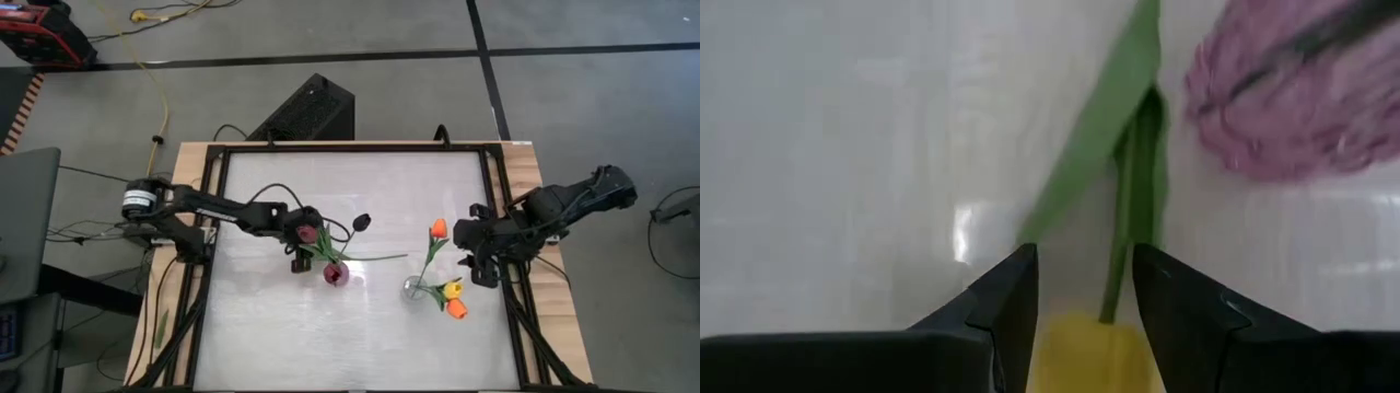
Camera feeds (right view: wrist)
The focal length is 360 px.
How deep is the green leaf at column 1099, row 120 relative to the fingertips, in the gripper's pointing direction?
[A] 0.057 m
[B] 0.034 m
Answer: B
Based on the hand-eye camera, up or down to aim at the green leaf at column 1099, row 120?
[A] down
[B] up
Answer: B
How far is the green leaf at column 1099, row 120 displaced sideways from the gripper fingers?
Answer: Right 0.007 m
